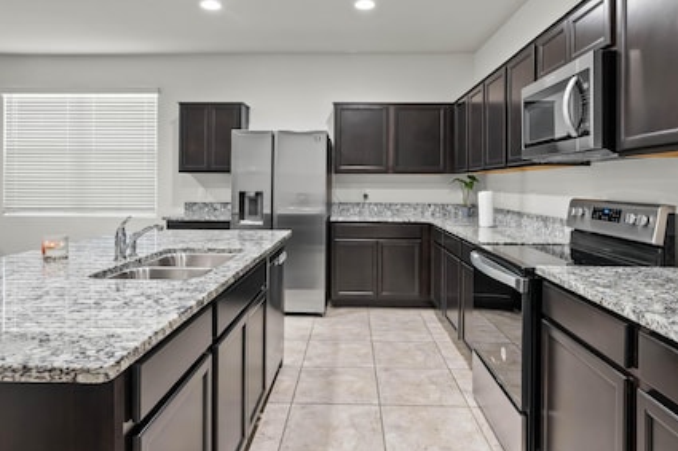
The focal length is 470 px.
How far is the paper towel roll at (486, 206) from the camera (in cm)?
386.5
